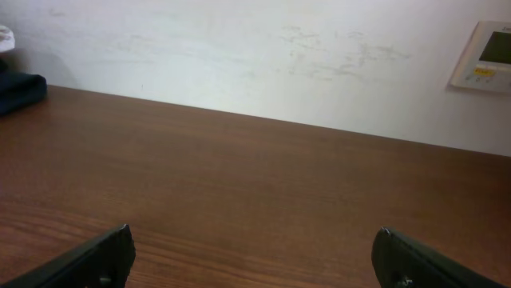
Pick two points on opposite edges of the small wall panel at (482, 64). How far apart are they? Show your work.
True span: about 13.5 cm
Edge pixels: (480, 89), (486, 21)
Span in the image = sqrt((486 - 480)^2 + (89 - 21)^2) = 68 px
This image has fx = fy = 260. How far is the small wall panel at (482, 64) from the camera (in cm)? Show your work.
Distance = focal length * true span / span in the image = 260 * 13.5 / 68 = 51.6 cm
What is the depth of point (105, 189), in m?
0.353
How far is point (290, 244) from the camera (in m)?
0.307
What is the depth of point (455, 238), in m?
0.345
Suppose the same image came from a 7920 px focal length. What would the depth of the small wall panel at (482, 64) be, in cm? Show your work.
Distance = focal length * true span / span in the image = 7920 * 13.5 / 68 = 1572.4 cm
